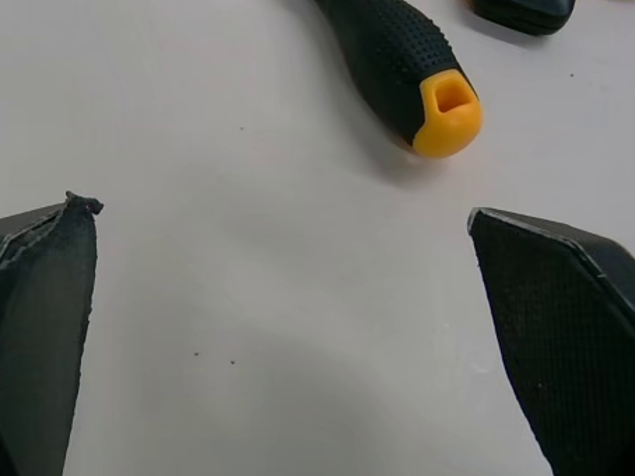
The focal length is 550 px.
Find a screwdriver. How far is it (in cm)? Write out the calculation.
Location: (407, 73)
Opposite edges: (343, 53), (417, 11)
Size in the image = √((417 - 343)² + (53 - 11)²) = 85 px
Actual size ≈ 2.6 cm
Depth = focal length · actual size / size in the image = 550 · 2.6 / 85 = 16.8 cm
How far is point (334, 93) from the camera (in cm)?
17.3
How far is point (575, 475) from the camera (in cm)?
6.9
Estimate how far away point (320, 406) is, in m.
0.127
